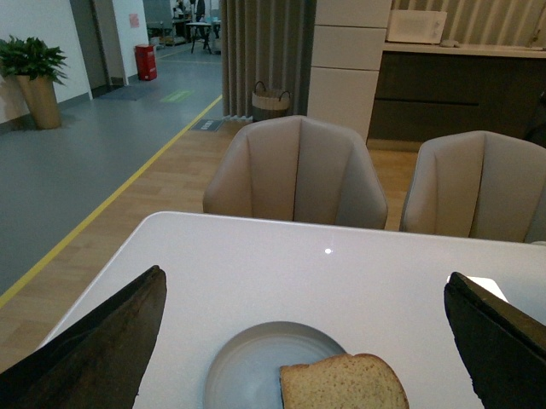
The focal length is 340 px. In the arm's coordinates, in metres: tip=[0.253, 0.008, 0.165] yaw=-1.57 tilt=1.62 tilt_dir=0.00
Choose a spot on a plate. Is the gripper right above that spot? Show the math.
Plate: at (243, 371)
Spot straight below the gripper: below the picture
Gap right in the picture ≈ -0.035 m
Gap up in the picture ≈ 0.228 m
Picture right, in the arm's axes = (cos(yaw), sin(yaw)) = (cos(-1.57), sin(-1.57)) = (0.001, -1.000)
Picture up, in the arm's axes = (-sin(yaw), cos(yaw)) = (1.000, 0.001)
Move = gap right × picture right + gap up × picture up = -0.035 × (0.001, -1.000) + 0.228 × (1.000, 0.001) = (0.228, 0.035) m
New position = tip + move = (0.253, 0.008) + (0.228, 0.035) = (0.481, 0.043) m
Distance to move = √(0.228² + 0.035²) = 0.231 m
Lined up (within 0.02 m)? 0.231 ≥ 0.02, so no
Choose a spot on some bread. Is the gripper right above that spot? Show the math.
Bread: at (347, 381)
Spot straight below the gripper: below the picture
Gap right in the picture ≈ 0.093 m
Gap up in the picture ≈ 0.189 m
Picture right, in the arm's axes = (cos(yaw), sin(yaw)) = (cos(-1.57), sin(-1.57)) = (0.001, -1.000)
Picture up, in the arm's axes = (-sin(yaw), cos(yaw)) = (1.000, 0.001)
Move = gap right × picture right + gap up × picture up = 0.093 × (0.001, -1.000) + 0.189 × (1.000, 0.001) = (0.189, -0.093) m
New position = tip + move = (0.253, 0.008) + (0.189, -0.093) = (0.442, -0.085) m
Distance to move = √(0.189² + (-0.093)²) = 0.211 m
Lined up (within 0.02 m)? 0.211 ≥ 0.02, so no
